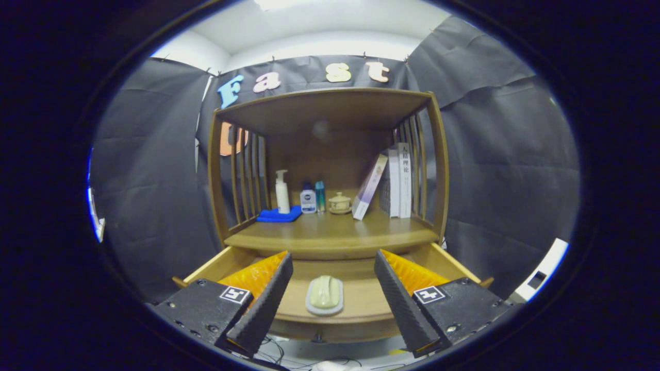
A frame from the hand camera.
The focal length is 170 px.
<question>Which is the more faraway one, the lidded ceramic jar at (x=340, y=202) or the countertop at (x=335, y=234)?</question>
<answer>lidded ceramic jar</answer>
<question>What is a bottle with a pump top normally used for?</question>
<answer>It is normally used for dispensing a liquid, such as soap or lotion, by pressing the pump.</answer>
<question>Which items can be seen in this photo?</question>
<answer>The photo shows a wooden cabinet with an open drawer, several bottles, a blue cloth, a small lidded pot, some books, a dish holding a pale object, colourful letters and two gripper jaws.</answer>
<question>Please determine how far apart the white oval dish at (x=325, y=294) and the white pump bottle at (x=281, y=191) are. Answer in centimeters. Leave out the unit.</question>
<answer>45.7</answer>
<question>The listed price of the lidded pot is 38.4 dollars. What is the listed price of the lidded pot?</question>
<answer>The listed price of the lidded pot is 38.4 dollars.</answer>
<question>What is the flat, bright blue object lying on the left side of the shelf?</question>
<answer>It appears to be a folded blue cloth.</answer>
